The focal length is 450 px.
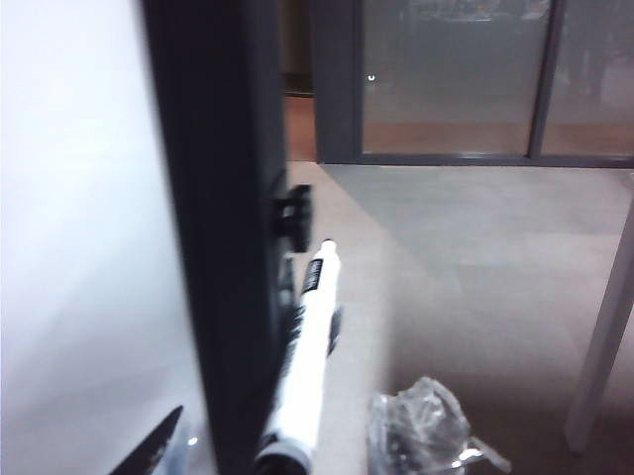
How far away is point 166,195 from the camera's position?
0.156 m

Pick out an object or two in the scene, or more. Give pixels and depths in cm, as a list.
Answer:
- small black clip [293, 213]: 14.5 cm
- white table leg [598, 356]: 96.6 cm
- post [223, 247]: 14.6 cm
- marker pen [310, 347]: 16.1 cm

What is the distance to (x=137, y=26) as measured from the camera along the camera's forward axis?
13.2 centimetres

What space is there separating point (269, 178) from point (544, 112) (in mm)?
2896

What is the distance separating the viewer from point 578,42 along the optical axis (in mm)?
2450

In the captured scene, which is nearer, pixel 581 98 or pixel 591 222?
pixel 591 222

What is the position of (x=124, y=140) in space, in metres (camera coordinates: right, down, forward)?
(-0.065, -0.032, 0.149)

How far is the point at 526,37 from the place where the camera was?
2.456 metres

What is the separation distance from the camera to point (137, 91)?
0.464ft

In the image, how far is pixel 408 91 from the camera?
2633 mm

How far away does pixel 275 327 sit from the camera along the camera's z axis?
0.521ft

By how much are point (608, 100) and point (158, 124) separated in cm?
305.0

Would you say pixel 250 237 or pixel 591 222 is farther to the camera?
pixel 591 222

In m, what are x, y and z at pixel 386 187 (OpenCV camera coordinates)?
(0.369, -0.280, 2.590)

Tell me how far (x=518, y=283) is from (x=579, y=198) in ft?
3.333

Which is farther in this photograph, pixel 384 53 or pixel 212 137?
pixel 384 53

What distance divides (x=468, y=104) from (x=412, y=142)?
1.239 ft

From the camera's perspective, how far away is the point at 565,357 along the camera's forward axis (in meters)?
1.350
